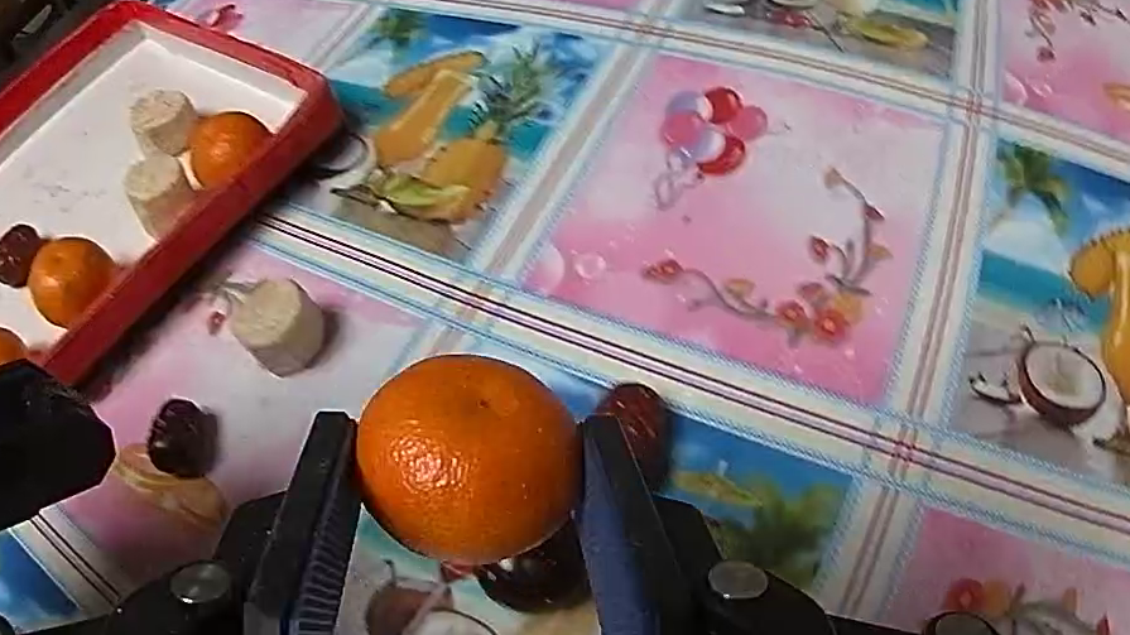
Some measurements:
[request] If this photo were flipped left to right, would the dark fruit located at [184, 429] appear to the right or left of the orange located at [465, 447]?
a) right
b) left
[reply] a) right
[request] Suppose the image is rotated so its left edge becomes the top edge. Would the dark fruit located at [184, 429] be below or above the orange located at [465, 447]?
a) above
b) below
[reply] a) above
[request] To make the tangerine located at [72, 270] as far from the camera as the orange located at [465, 447], which way would the tangerine located at [72, 270] need to move, away from the camera or toward the camera?
a) toward the camera
b) away from the camera
[reply] a) toward the camera
[request] If the picture were flipped upside down, would the orange located at [465, 447] be below the tangerine located at [72, 270]?
a) yes
b) no
[reply] b) no
